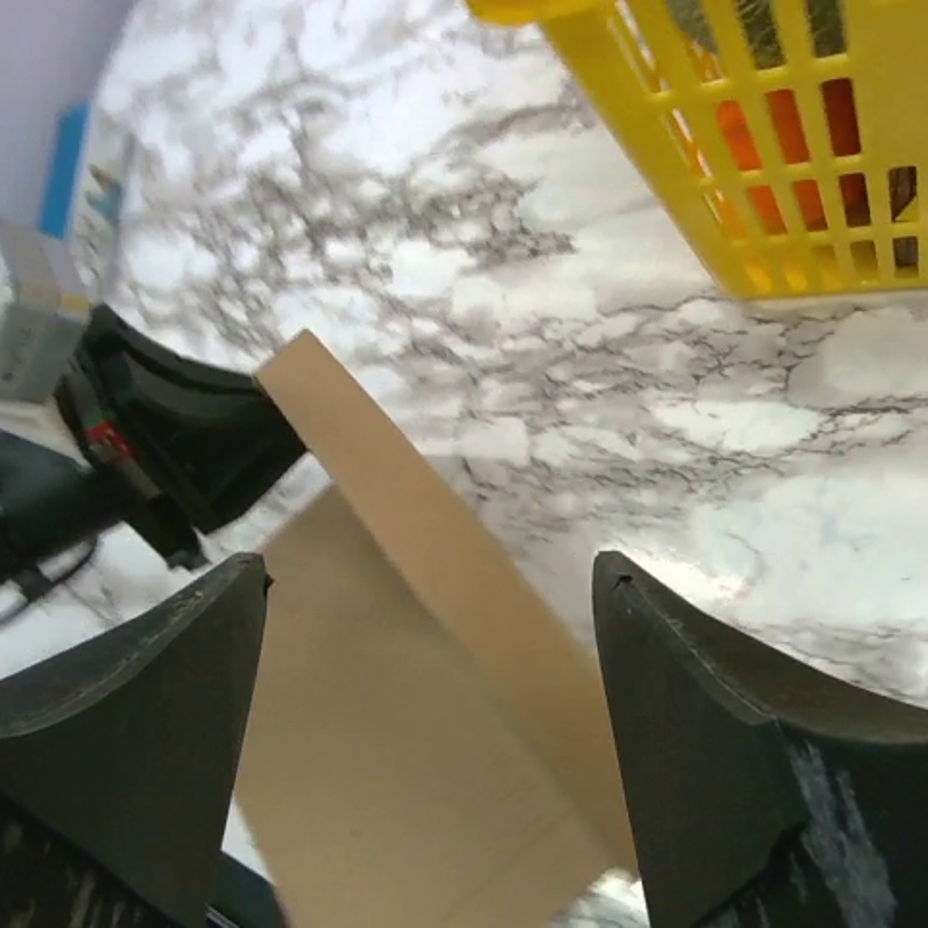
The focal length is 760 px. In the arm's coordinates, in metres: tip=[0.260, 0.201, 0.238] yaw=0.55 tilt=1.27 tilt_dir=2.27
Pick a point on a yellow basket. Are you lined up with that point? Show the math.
Yellow basket: at (836, 145)
Where the gripper would land if lowered vertically: (668, 669)
Gap right in the picture ~ 0.097 m
Gap up in the picture ~ 0.148 m
Picture right, in the arm's axes = (cos(yaw), sin(yaw)) = (cos(0.55), sin(0.55)) = (0.853, 0.523)
Picture up, in the arm's axes = (-sin(yaw), cos(yaw)) = (-0.523, 0.853)
Move = gap right * picture right + gap up * picture up = 0.097 * (0.853, 0.523) + 0.148 * (-0.523, 0.853) = (0.005, 0.177) m
Target = tip + move = (0.260, 0.201) + (0.005, 0.177) = (0.265, 0.378) m
Distance to move = sqrt(0.005**2 + 0.177**2) = 0.177 m
Lined up (within 0.02 m)? 0.177 >= 0.02, so no
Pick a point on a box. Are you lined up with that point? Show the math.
Box: at (428, 778)
Where the gripper would land if lowered vertically: (668, 669)
Gap right in the picture ~ -0.120 m
Gap up in the picture ~ -0.044 m
Picture right, in the arm's axes = (cos(yaw), sin(yaw)) = (cos(0.55), sin(0.55)) = (0.853, 0.523)
Picture up, in the arm's axes = (-sin(yaw), cos(yaw)) = (-0.523, 0.853)
Move = gap right * picture right + gap up * picture up = -0.120 * (0.853, 0.523) + (-0.044) * (-0.523, 0.853) = (-0.079, -0.100) m
Target = tip + move = (0.260, 0.201) + (-0.079, -0.100) = (0.181, 0.101) m
Distance to move = sqrt((-0.079)**2 + (-0.100)**2) = 0.127 m
Lined up (within 0.02 m)? 0.127 >= 0.02, so no
